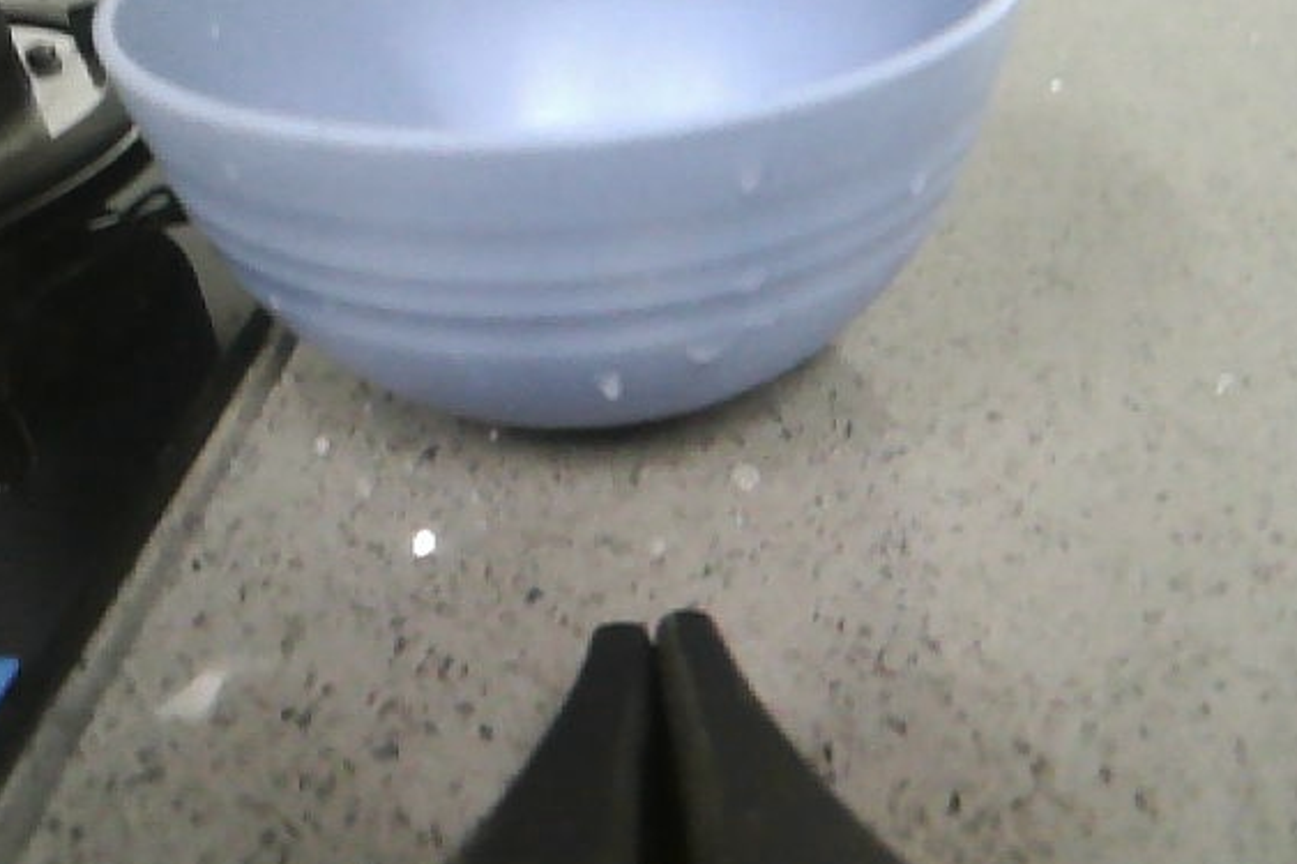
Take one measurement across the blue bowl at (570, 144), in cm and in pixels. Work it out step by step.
Real span ~ 11.7 cm
Opposite edges: (153, 146), (968, 146)
Span in pixels = 968 - 153 = 815 px
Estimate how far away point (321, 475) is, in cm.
20.0
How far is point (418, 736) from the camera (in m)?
0.155
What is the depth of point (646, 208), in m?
0.141
